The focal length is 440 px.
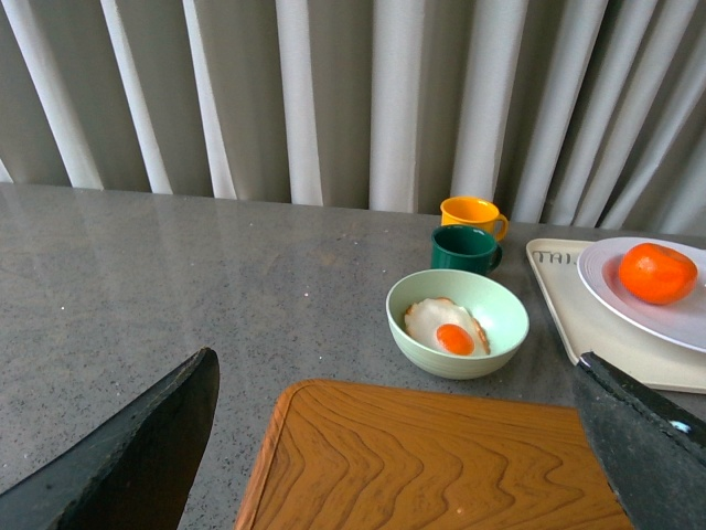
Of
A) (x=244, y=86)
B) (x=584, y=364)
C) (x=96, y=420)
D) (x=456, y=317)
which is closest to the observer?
(x=584, y=364)

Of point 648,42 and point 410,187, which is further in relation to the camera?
point 410,187

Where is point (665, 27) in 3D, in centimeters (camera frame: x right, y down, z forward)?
(36.1, -28.1, 50.3)

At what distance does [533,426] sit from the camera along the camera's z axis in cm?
34.7

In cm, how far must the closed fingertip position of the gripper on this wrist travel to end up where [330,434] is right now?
25.9

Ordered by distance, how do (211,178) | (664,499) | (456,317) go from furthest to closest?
(211,178), (456,317), (664,499)

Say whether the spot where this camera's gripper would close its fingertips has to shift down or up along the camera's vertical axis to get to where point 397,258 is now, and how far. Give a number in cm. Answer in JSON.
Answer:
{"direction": "up", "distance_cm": 3.7}

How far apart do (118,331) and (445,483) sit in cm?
35.0

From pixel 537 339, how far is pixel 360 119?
407 mm

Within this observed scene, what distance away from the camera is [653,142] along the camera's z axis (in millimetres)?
598

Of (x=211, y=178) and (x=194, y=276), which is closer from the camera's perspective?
(x=194, y=276)

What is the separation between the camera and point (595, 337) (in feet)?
1.50

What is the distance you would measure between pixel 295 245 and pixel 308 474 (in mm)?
349

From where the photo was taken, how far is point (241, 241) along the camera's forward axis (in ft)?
2.02

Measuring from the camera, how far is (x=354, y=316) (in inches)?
18.84

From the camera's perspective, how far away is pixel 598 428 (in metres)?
0.09

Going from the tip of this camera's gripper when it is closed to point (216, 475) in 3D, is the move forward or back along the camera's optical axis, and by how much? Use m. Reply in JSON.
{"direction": "forward", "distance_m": 0.215}

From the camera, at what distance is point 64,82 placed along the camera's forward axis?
2.139 feet

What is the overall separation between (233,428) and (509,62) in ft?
1.71

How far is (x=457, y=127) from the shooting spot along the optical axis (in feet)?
2.10

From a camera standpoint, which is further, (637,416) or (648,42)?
(648,42)

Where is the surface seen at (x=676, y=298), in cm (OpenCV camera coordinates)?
(35.6, 3.0, 47.8)

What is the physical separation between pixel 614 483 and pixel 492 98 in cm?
57.8

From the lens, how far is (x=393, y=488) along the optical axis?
302 mm

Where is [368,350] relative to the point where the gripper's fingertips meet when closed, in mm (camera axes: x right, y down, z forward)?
(8, 56, 331)

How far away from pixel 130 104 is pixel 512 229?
0.60 meters

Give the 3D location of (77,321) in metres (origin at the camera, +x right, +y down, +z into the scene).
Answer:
(-0.291, 0.054, 0.464)
